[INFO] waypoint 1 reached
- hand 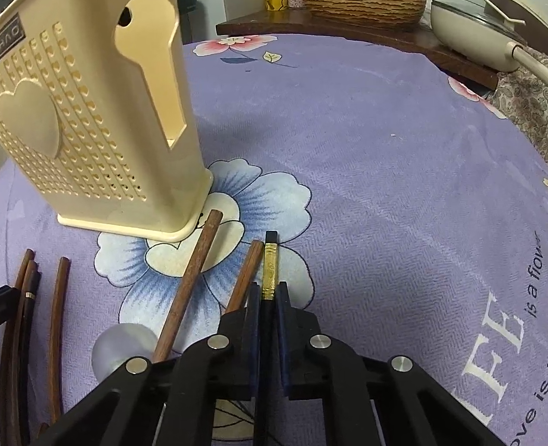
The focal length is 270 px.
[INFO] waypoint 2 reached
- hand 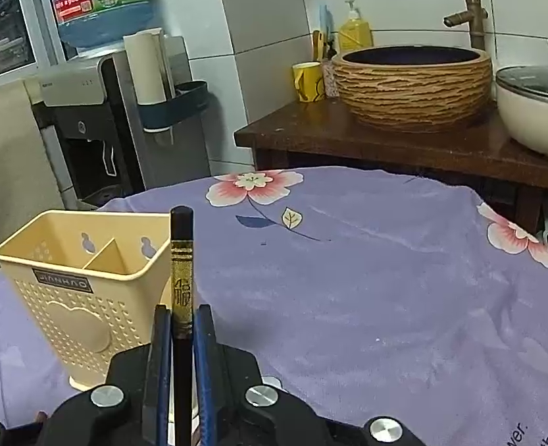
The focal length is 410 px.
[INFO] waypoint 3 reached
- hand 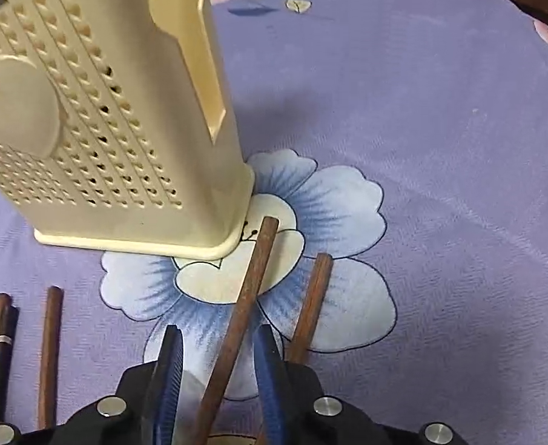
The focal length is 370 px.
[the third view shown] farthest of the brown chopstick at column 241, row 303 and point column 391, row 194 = Point column 391, row 194
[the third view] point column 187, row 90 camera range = 0.114m
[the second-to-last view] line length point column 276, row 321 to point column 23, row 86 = 1.006m
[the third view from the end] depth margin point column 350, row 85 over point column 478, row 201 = 0.111m
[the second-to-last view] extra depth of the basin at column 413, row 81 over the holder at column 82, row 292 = 0.475m
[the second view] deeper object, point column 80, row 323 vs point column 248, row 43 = Point column 248, row 43
